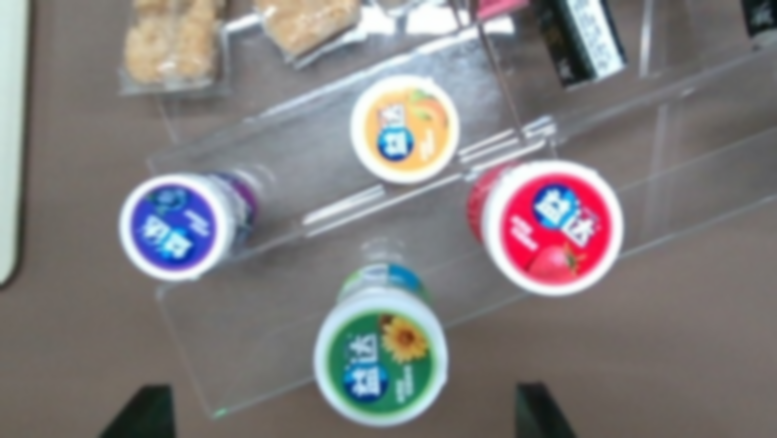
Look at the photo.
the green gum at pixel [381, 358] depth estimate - 9 inches
